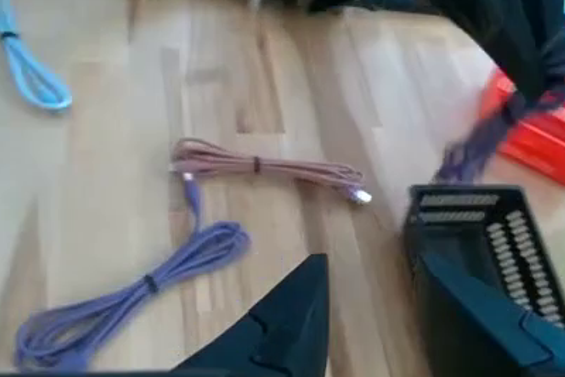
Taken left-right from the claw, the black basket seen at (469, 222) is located 114 millimeters right.
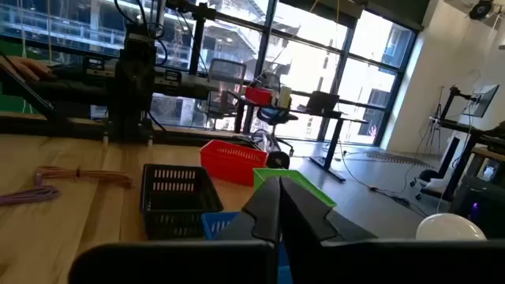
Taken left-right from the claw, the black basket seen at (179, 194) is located 162 millimeters left.
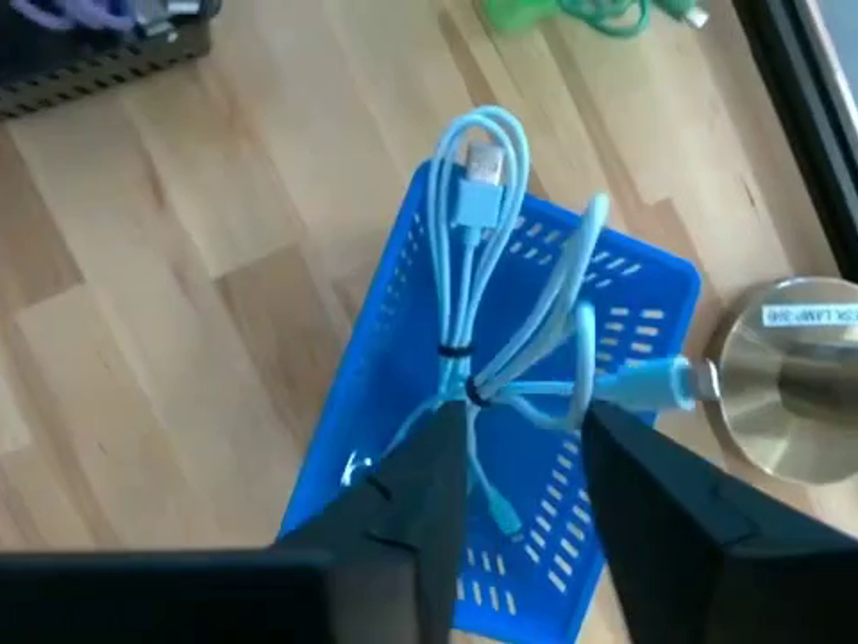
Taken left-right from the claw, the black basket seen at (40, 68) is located 151 millimeters left.
